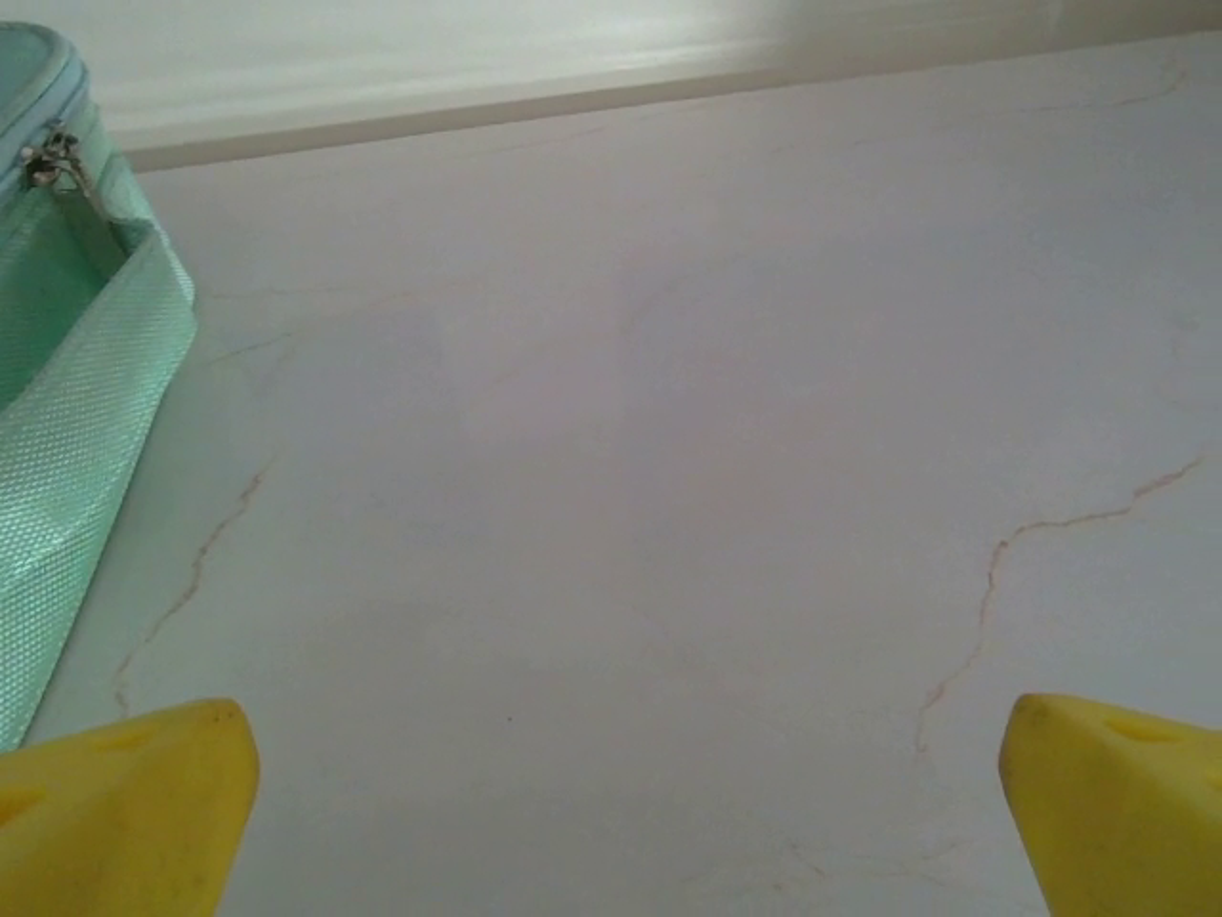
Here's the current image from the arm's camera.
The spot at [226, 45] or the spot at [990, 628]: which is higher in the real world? It's the spot at [226, 45].
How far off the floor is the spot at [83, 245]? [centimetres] Its height is 6.2 centimeters.
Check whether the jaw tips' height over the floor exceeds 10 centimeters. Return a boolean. false
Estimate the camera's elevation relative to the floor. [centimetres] It's 16.3 centimeters up.
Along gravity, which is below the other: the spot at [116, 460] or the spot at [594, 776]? The spot at [594, 776] is lower.
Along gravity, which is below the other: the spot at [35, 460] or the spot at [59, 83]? The spot at [35, 460] is lower.
